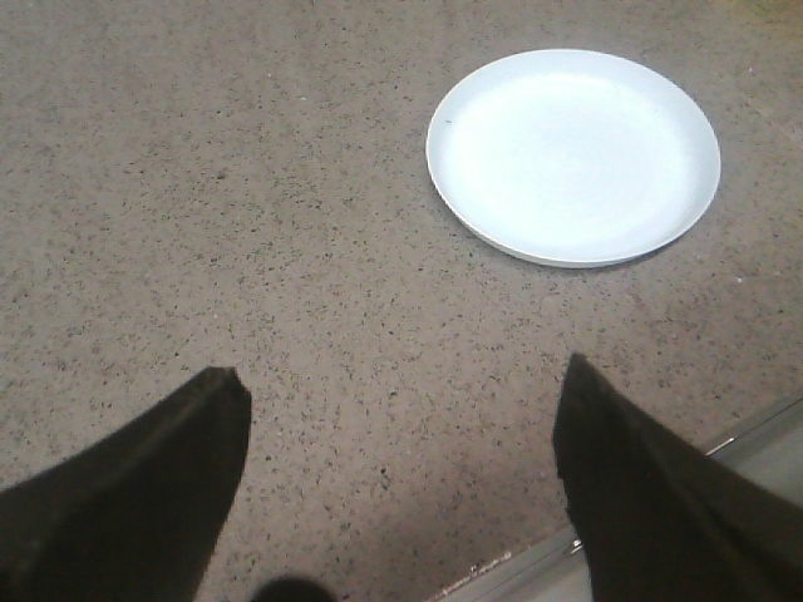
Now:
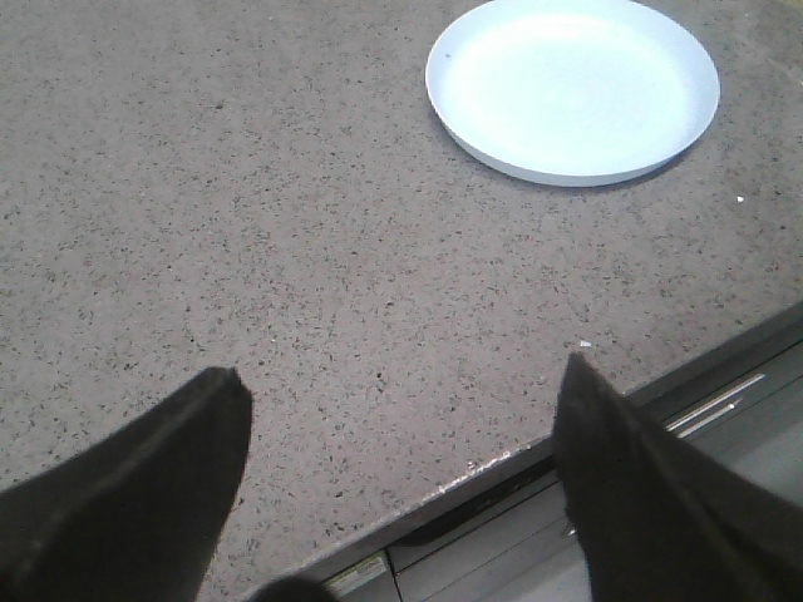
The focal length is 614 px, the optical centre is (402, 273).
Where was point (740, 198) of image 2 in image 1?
[740, 279]
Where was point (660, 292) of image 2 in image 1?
[659, 382]
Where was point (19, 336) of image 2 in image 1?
[32, 431]
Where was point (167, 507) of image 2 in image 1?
on the gripper
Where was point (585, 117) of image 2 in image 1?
[585, 188]
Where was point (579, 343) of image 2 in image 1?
hidden
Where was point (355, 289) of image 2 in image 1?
[359, 377]
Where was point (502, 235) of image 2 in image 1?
[503, 318]
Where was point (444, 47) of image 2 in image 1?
[445, 112]
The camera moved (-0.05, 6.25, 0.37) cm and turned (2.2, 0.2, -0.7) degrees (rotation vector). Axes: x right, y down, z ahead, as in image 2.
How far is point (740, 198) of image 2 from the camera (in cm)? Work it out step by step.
In image 1: (740, 279)
Lens distortion: small
Without the rotation = (740, 279) rotated by (-2.2, -0.2, 0.7) degrees = (737, 307)
Shift in y = 307 - 198 = 109 px
Pixels from centre = 307 - 273 = 34 px
Depth = (focal length × move down - pixels from centre × move ahead) / shift = (614 × 6.25 - 34 × 0.37) / 109 = (3837.5 - 12.58) / 109 = 3824.92 / 109 = 35.1 cm
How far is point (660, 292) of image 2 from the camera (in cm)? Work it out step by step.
In image 1: (659, 382)
Lens distortion: small
Without the rotation = (659, 382) rotated by (-2.2, -0.2, 0.7) degrees = (657, 409)
Shift in y = 409 - 292 = 117 px
Pixels from centre = 409 - 273 = 136 px
Depth = (focal length × move down - pixels from centre × move ahead) / shift = (614 × 6.25 - 136 × 0.37) / 117 = (3837.5 - 50.32) / 117 = 3787.18 / 117 = 32.4 cm
